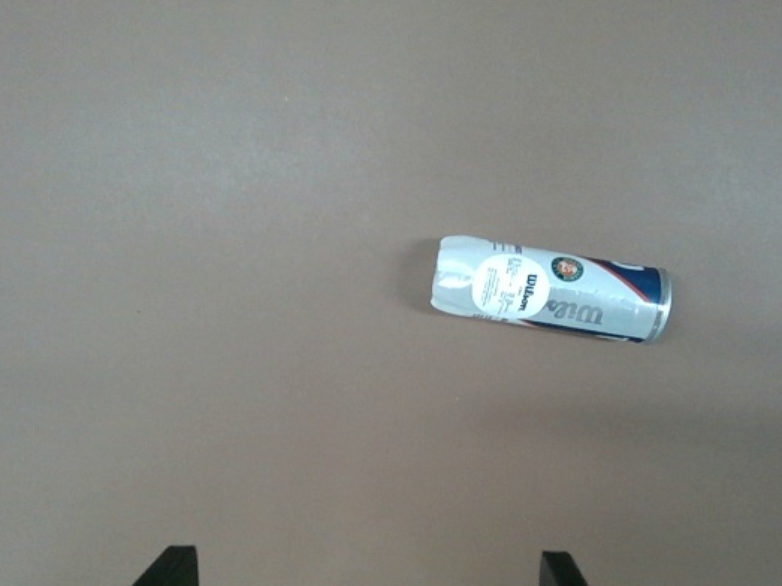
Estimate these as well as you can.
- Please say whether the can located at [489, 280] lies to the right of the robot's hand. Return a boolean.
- true
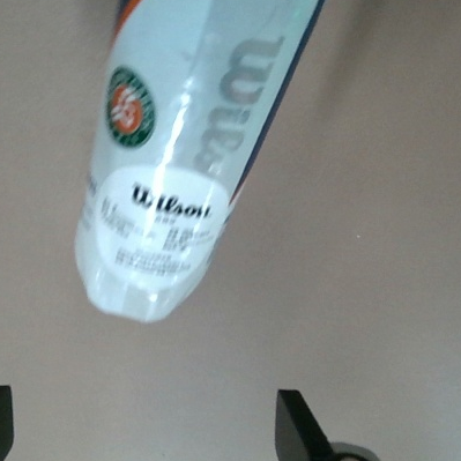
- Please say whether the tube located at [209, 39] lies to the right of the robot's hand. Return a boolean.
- true
